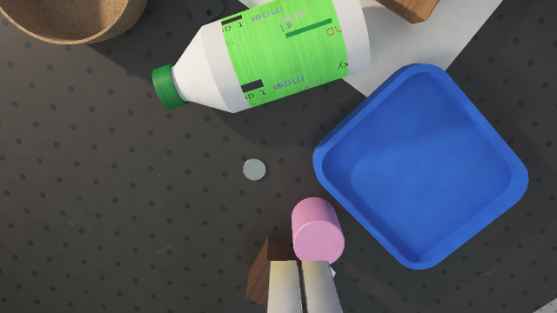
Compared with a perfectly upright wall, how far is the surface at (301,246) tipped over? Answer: 90°
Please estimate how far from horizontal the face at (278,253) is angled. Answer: 90°
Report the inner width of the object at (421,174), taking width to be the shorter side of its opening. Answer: 11.5 cm
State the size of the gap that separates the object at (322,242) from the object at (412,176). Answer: 0.9 cm
